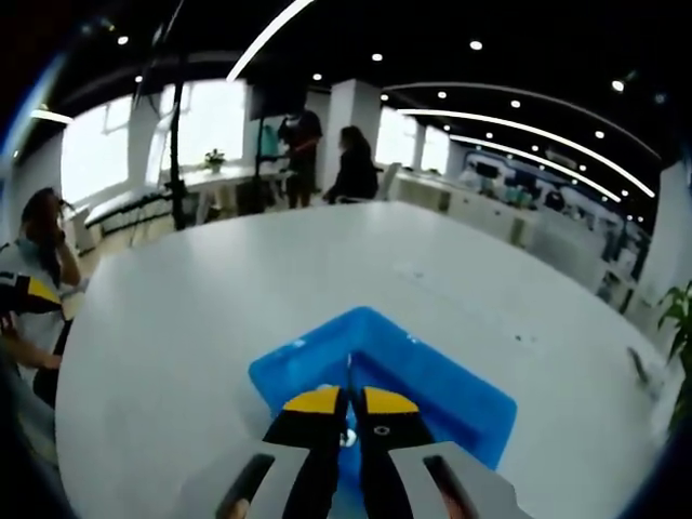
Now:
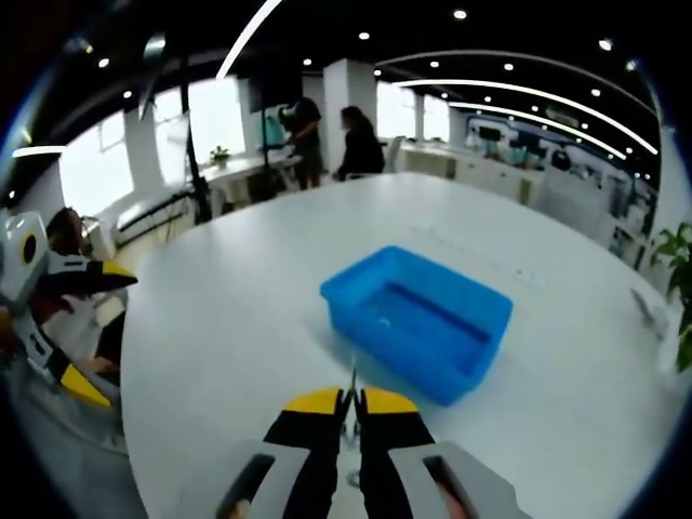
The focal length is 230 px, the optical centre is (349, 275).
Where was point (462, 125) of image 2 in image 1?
[460, 159]
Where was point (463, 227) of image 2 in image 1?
[456, 274]
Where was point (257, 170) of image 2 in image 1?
[247, 180]
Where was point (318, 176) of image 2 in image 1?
[309, 195]
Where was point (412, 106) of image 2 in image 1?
[413, 135]
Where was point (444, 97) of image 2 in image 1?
[446, 130]
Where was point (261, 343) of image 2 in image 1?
[190, 407]
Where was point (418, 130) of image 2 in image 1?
[416, 160]
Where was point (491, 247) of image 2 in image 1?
[486, 302]
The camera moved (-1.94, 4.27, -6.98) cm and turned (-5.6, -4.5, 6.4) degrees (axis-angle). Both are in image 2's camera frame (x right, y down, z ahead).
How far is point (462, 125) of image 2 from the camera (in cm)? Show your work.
Match in image 1: (460, 159)
Lens distortion: too large to triangulate
Depth ~ 459.3 cm
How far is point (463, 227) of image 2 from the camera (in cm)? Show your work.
Match in image 1: (456, 274)
Lens distortion: too large to triangulate
Depth ~ 47.4 cm
